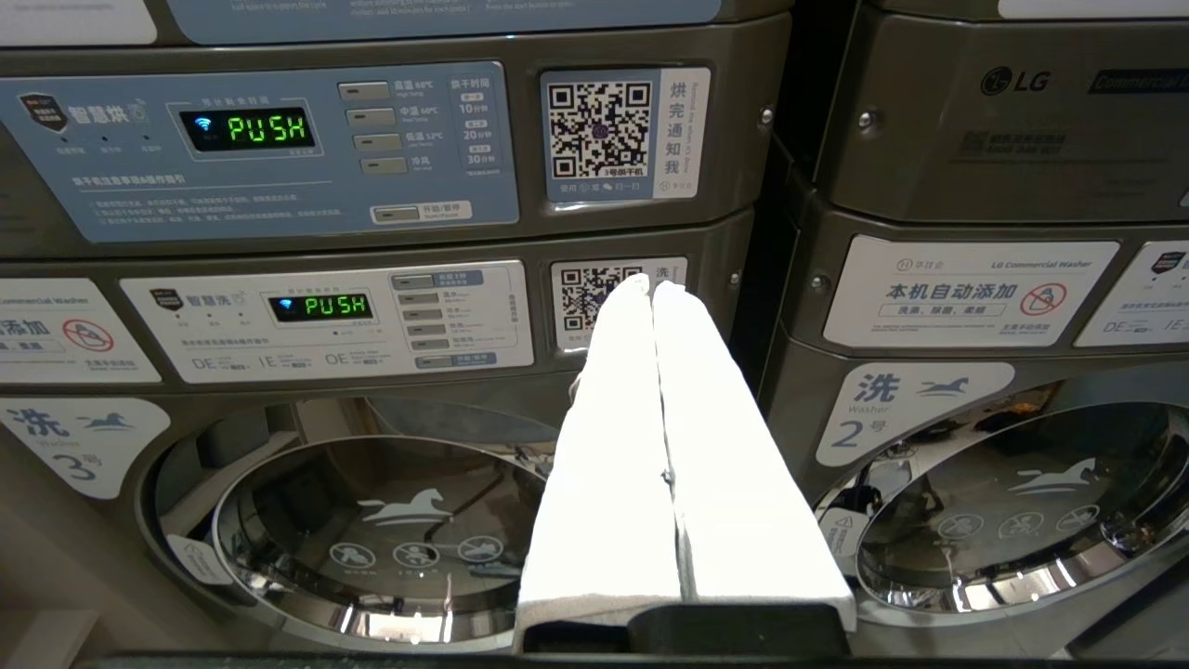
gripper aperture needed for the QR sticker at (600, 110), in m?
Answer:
0.063 metres.
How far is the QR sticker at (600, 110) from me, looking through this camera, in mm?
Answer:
365 millimetres.
